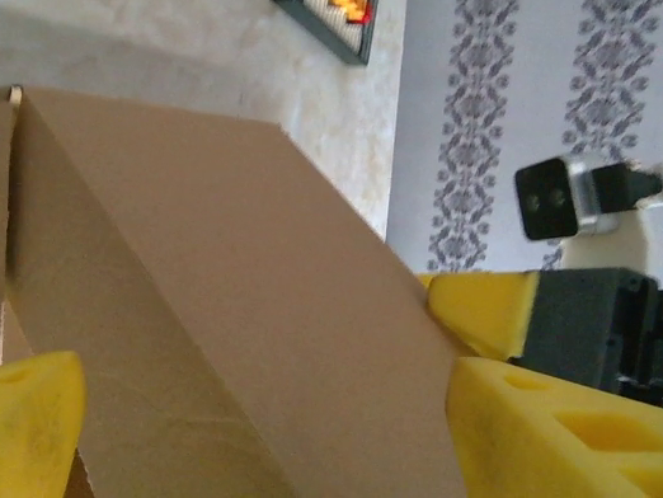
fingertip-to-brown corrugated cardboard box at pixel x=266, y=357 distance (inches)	1.1
